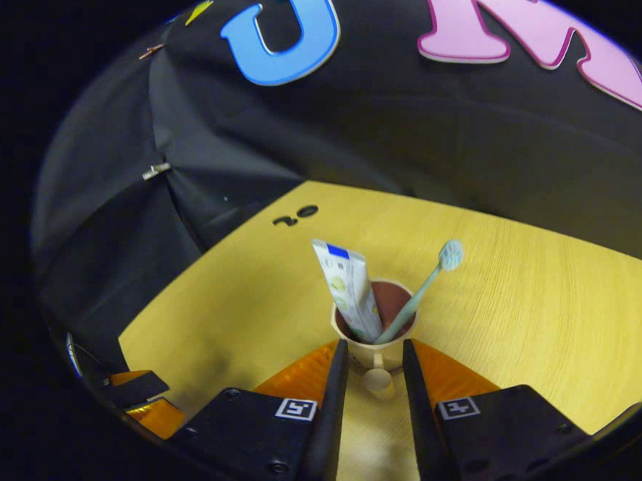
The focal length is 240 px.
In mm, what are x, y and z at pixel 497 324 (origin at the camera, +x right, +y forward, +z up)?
(208, 205, -121)

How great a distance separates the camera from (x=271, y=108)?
449 millimetres

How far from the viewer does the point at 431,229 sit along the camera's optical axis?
384 millimetres

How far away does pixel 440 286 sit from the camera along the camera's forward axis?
282 millimetres

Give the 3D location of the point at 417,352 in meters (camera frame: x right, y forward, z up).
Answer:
(0.052, 0.111, -0.074)

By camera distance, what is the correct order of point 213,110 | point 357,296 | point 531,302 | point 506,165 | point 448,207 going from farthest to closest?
point 213,110, point 448,207, point 506,165, point 531,302, point 357,296

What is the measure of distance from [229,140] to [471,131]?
0.645 meters

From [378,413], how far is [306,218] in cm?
45.3

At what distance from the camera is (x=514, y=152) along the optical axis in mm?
227

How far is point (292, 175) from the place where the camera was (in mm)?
672

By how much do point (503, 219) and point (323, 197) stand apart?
0.426 meters

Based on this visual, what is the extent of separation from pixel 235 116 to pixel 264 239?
15.66 inches

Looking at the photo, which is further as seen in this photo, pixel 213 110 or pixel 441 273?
pixel 213 110

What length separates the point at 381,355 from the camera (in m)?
0.154

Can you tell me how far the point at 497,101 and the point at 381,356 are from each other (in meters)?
0.360

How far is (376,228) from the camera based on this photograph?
428 mm

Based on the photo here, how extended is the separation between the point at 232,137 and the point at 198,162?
178mm

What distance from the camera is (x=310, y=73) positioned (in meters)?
0.314

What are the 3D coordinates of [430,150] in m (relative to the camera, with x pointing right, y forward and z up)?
(0.179, 0.336, 0.176)

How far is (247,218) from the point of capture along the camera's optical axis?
83.4 cm

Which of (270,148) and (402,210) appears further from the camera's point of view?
(270,148)

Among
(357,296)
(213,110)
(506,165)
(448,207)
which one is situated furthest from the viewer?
(213,110)

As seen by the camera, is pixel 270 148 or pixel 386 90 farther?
pixel 270 148
